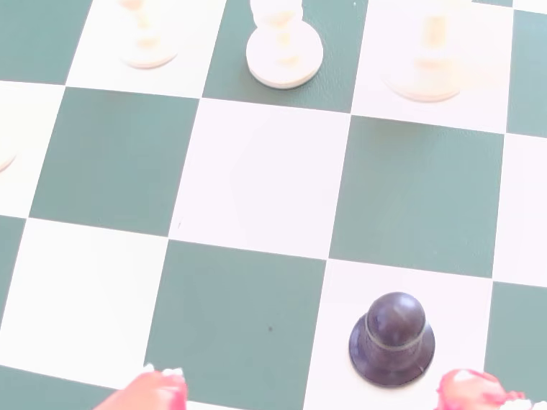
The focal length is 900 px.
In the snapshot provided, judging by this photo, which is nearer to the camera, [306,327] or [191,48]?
[306,327]

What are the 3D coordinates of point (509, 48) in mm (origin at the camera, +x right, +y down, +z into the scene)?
(59, -40, 216)

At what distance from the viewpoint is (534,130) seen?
0.681 ft

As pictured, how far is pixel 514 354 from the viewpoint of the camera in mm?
188

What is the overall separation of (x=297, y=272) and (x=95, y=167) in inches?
2.25

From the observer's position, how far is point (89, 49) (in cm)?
22.8

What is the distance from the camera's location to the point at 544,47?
21.6 centimetres

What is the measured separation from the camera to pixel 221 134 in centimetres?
21.5

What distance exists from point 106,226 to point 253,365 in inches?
1.93

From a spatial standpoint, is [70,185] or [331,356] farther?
[70,185]

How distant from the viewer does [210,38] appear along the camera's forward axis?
0.739ft

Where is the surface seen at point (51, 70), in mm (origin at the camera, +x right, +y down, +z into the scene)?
(-60, -36, 227)

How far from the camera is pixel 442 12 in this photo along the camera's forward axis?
194mm

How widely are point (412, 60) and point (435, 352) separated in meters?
0.070

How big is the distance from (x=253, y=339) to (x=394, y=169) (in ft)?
0.169

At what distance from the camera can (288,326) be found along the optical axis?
196mm

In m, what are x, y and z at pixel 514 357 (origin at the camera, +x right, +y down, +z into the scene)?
(0.052, 0.034, 0.188)

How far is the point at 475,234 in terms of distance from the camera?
0.199 metres

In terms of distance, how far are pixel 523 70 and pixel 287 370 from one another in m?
0.094

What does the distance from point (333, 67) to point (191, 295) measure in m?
0.066

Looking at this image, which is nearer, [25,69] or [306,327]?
[306,327]
